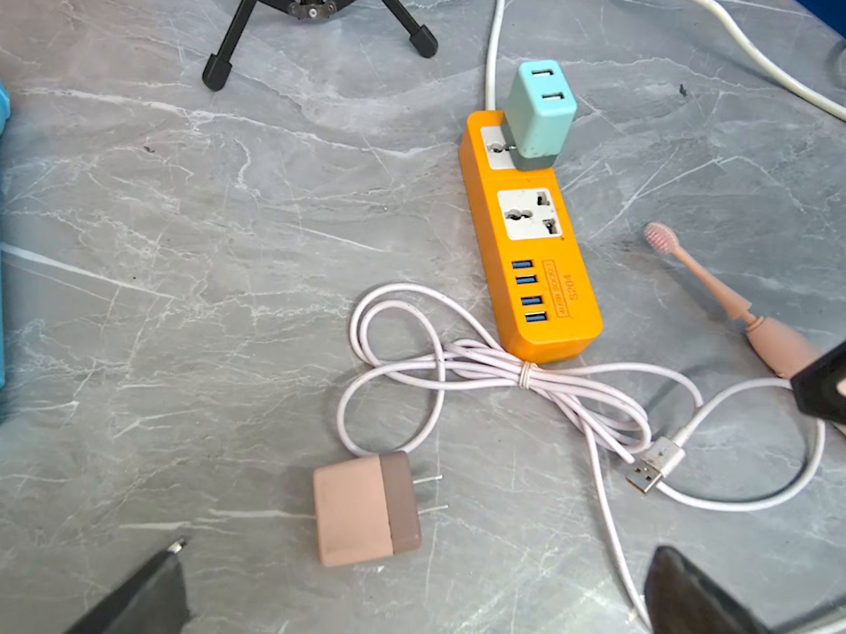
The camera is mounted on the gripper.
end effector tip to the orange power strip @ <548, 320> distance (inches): 7.2
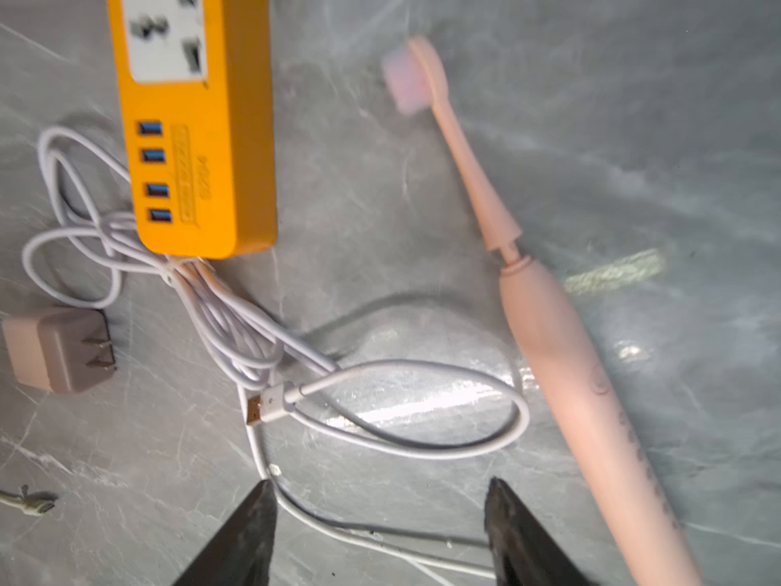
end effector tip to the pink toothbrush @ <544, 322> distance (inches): 3.1
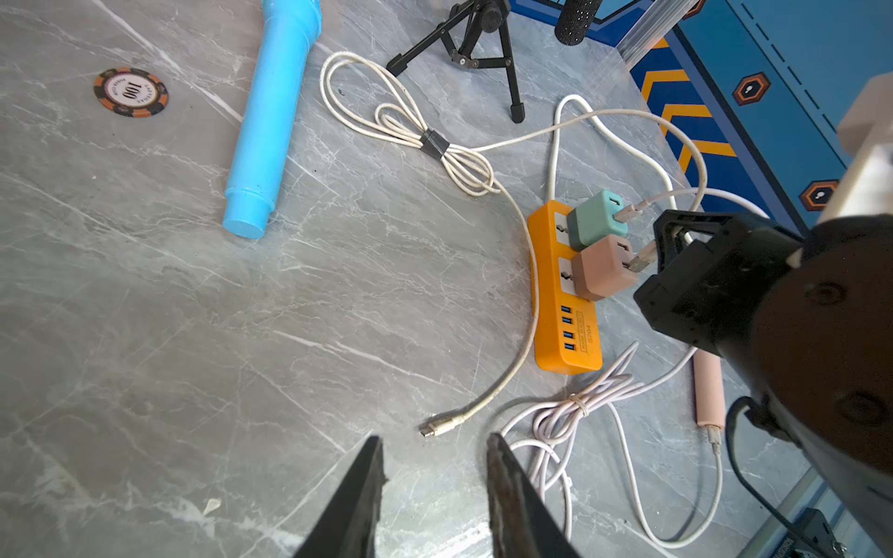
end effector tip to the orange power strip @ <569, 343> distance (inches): 8.2
